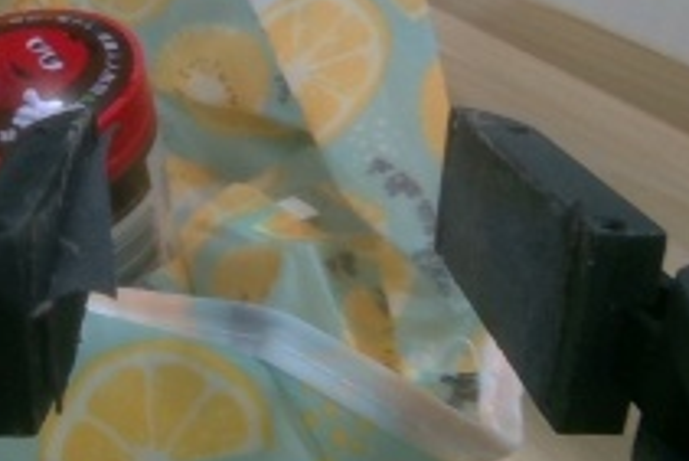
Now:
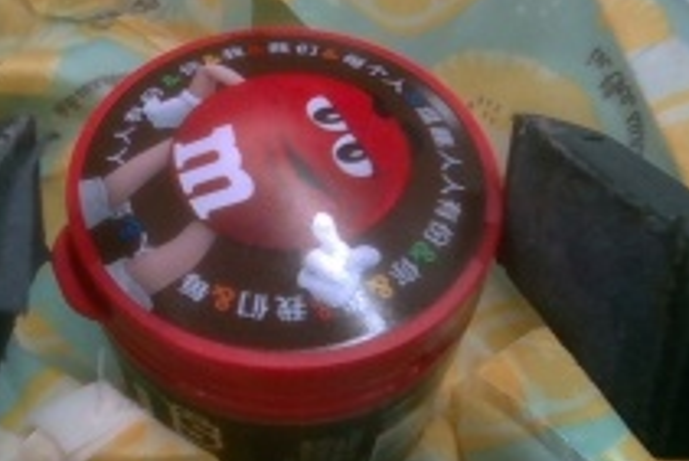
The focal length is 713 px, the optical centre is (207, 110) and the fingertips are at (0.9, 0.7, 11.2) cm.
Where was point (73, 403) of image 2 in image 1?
out of view
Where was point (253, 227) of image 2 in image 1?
out of view
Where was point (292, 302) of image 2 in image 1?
[8, 132]
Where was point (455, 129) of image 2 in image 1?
[120, 41]
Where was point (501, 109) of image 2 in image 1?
[211, 61]
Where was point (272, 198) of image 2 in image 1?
[1, 87]
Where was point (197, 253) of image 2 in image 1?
out of view
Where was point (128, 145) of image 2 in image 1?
out of view
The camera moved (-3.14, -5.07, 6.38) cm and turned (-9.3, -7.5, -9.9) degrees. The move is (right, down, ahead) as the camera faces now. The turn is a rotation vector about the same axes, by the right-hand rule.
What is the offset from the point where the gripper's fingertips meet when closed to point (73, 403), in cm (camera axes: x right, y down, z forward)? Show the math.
Same point in image 1: out of view, so can't triangulate
Depth by eye: about 8.8 cm
Right of the camera = (x - centre x) * depth / focal length = (73 - 207) * 8.8 / 713 = -1.7 cm
Down from the camera = (y - centre y) * depth / focal length = (403 - 110) * 8.8 / 713 = 3.6 cm
From the fingertips = (right, down, depth) - fingertips = (-1.7, 3.6, 8.8) - (0.9, 0.7, 11.2) = (-2.6, 2.9, -2.4) cm
Between the fingers? no
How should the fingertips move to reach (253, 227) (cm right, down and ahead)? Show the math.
Same point in image 1: out of view, so can't triangulate
Depth by eye: about 8.5 cm
Right of the camera = (x - centre x) * depth / focal length = (253 - 207) * 8.5 / 713 = 0.5 cm
Down from the camera = (y - centre y) * depth / focal length = (227 - 110) * 8.5 / 713 = 1.4 cm
From the fingertips = (right, down, depth) - fingertips = (0.5, 1.4, 8.5) - (0.9, 0.7, 11.2) = (-0.4, 0.7, -2.7) cm
Between the fingers? maybe
